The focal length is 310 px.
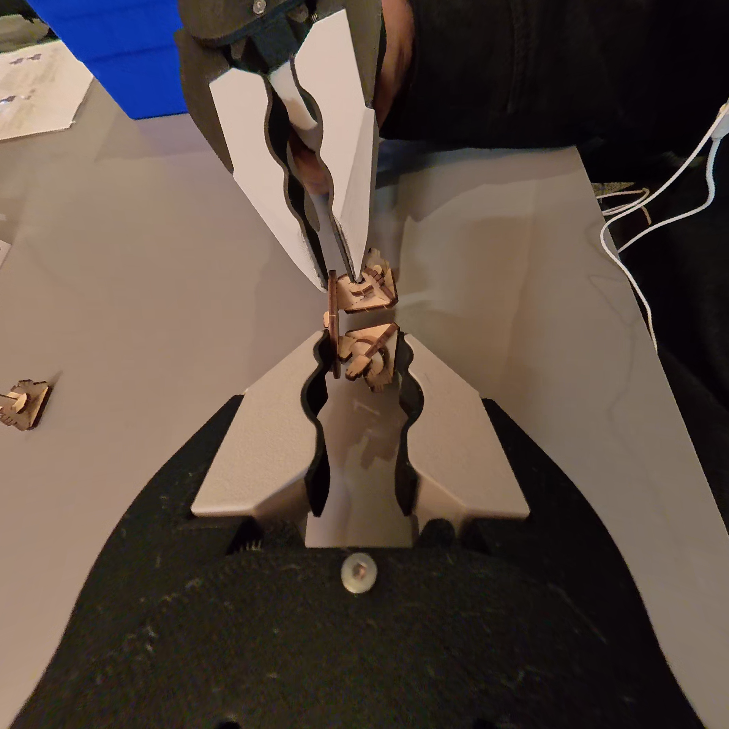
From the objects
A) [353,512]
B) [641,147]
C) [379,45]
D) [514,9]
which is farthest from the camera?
[641,147]

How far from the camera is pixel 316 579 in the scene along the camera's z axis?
4.9 centimetres

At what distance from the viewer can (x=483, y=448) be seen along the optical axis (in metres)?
0.077

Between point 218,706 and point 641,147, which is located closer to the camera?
point 218,706

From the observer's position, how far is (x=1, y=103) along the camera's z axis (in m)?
0.367

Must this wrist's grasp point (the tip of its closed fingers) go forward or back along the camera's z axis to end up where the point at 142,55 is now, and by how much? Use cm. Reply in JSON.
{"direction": "forward", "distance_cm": 11.3}

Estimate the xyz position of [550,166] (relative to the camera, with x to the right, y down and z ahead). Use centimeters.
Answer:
(13.8, -14.7, 22.7)

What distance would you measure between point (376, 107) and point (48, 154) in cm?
36.5

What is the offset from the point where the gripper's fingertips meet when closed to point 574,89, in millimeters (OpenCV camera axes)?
(138, -167, 49)

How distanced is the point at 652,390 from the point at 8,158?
592 millimetres

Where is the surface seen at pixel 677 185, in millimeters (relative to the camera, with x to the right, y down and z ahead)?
(192, -109, 187)

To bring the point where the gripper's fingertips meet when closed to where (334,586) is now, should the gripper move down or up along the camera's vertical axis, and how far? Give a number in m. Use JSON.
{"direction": "down", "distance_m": 0.050}

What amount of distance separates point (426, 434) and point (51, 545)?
0.218 meters

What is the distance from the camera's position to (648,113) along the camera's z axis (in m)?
0.213

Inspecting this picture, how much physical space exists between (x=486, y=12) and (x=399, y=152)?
9.1 cm

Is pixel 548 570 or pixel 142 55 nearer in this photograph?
pixel 548 570

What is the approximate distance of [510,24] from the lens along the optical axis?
7.17 inches

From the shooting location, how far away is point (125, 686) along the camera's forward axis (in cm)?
3.9

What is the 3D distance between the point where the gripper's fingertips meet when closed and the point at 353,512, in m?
0.089

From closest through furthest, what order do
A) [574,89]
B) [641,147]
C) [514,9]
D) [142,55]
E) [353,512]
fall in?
[353,512] → [514,9] → [574,89] → [641,147] → [142,55]

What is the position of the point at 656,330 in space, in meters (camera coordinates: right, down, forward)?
(0.168, -0.019, 0.176)

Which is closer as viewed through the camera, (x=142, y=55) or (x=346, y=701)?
(x=346, y=701)

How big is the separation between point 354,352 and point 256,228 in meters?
0.169

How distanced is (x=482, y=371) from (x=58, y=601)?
0.250m

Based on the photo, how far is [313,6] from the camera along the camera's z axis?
0.415ft

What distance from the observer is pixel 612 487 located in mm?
145

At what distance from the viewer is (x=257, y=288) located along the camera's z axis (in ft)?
0.710
